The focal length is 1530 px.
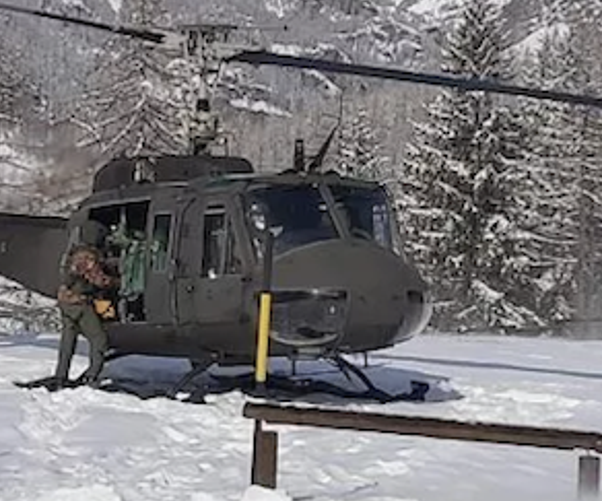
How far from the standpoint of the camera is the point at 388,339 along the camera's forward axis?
1656cm

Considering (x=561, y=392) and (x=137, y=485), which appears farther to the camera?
(x=561, y=392)

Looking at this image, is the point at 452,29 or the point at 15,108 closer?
the point at 452,29

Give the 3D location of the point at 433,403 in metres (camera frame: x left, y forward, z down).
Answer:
(-1.57, 18.16, 1.80)

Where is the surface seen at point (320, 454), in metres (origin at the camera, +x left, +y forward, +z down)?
(-0.18, 14.29, 1.90)

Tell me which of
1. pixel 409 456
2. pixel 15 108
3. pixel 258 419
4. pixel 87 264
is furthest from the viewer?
pixel 15 108

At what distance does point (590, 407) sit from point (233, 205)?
5.25 m

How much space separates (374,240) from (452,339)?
13.9 meters

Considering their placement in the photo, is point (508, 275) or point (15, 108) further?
point (15, 108)

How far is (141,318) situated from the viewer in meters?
17.9

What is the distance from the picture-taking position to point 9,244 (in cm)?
2045

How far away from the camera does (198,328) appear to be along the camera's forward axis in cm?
1719

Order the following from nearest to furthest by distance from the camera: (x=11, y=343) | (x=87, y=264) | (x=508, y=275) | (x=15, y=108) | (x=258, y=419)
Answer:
(x=258, y=419)
(x=87, y=264)
(x=11, y=343)
(x=508, y=275)
(x=15, y=108)

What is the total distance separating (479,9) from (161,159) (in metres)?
29.4

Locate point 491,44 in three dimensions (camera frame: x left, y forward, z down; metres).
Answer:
(-5.77, 46.14, -6.24)

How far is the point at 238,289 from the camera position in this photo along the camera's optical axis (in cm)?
1667

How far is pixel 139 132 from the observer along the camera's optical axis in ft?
134

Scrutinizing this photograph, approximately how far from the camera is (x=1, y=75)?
56812 millimetres

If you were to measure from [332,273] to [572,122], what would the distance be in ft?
139

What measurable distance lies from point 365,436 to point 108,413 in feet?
9.47

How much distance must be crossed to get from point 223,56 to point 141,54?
25.0 m

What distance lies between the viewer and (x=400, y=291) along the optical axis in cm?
1645

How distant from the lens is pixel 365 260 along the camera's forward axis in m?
16.4
